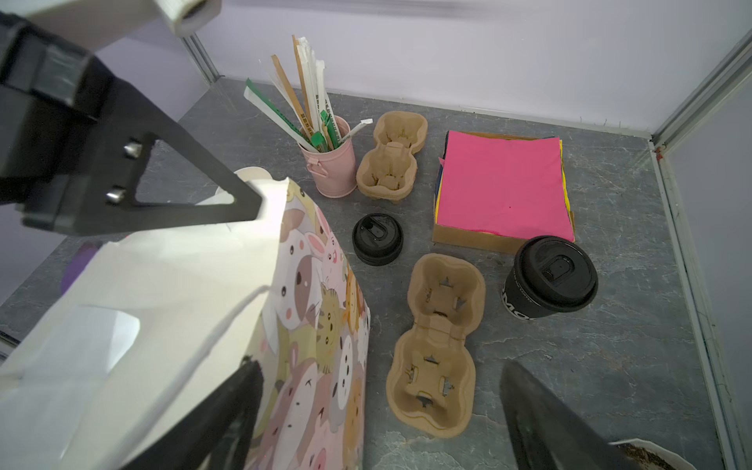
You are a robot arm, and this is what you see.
> Which of right or left would make the claim 'the brown pulp cup carrier isn't on the gripper's ___' the truth, judging by the camera view?
Left.
> Which way would you flick the loose black lid, left or right from the camera's view, to shrink its gap to the lidded black coffee cup?
Right.
> Sideways bump of the lidded black coffee cup with the gripper: leading edge is left or right, camera view?
Right.
> Is the brown pulp cup carrier inside a full-height crop that spans from the image's left edge to the gripper?
No.
